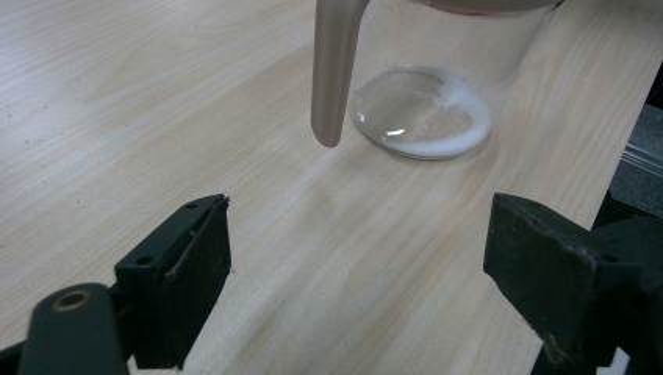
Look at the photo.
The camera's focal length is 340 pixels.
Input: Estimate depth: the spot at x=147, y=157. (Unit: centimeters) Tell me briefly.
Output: 16.9 cm from the camera.
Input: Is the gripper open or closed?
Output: It is open.
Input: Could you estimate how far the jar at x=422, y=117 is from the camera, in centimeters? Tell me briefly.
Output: Its depth is about 18.1 cm.
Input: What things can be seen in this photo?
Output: A clear container with a greyish-beige handle stands on a pale wood-grain table, with two black gripper fingers in front.
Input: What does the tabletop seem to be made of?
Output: It seems to be made of light wood or a wood-look laminate.
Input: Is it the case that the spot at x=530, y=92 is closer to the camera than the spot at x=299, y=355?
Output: no
